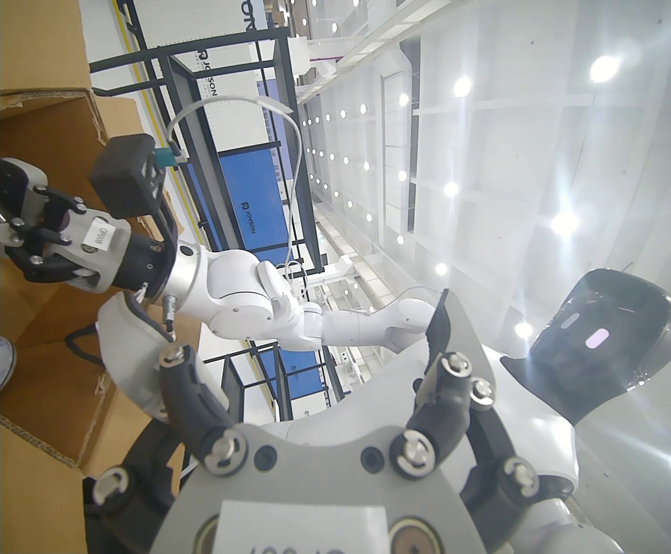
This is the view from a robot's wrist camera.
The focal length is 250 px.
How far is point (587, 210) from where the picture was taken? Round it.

Somewhere near 3.26 m.

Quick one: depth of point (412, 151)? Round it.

5.30 m.

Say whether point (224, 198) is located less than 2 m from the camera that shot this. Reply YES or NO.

YES

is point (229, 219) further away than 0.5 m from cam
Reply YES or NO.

YES

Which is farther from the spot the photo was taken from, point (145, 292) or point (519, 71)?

Point (519, 71) is more distant.

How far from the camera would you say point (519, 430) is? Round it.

Approximately 0.33 m.

